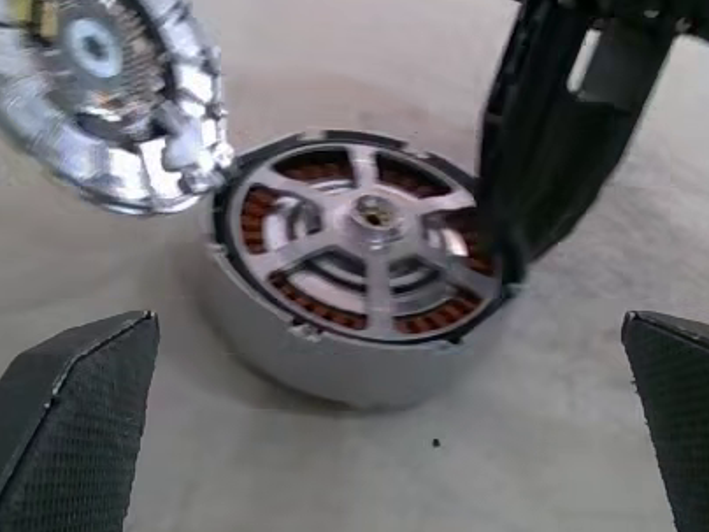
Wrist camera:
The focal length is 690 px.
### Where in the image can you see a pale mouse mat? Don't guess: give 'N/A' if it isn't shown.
N/A

